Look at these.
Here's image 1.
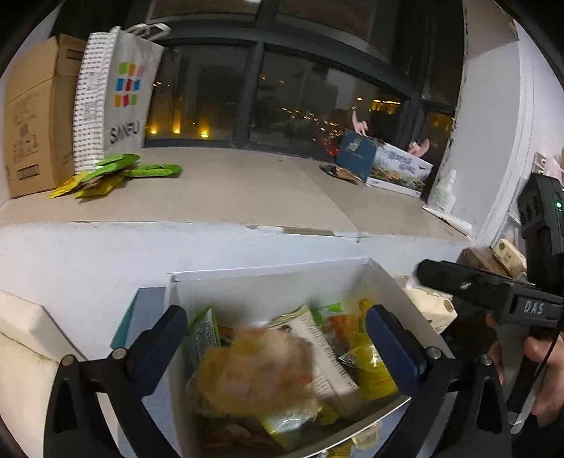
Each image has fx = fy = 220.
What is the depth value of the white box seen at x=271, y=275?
roughly 26.2 cm
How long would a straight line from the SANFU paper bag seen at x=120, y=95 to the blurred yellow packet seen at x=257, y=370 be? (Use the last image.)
roughly 68.8 cm
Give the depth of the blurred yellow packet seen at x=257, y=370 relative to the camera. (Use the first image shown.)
roughly 17.0 cm
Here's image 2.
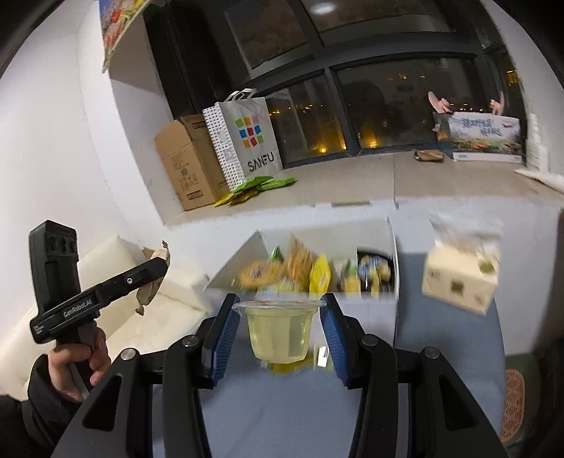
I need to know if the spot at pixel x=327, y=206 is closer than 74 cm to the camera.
yes
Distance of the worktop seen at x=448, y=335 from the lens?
roughly 22.6 cm
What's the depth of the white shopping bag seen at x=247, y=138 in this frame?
roughly 84.9 cm
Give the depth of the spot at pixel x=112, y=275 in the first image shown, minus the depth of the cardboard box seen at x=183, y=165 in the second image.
-51.5 cm
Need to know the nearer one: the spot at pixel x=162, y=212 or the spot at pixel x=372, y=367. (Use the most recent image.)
the spot at pixel x=372, y=367
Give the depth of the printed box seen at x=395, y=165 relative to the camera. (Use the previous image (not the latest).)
roughly 62.5 cm
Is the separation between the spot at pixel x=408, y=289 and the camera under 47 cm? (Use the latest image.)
yes
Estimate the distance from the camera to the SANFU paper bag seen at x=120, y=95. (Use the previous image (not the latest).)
roughly 36.3 cm
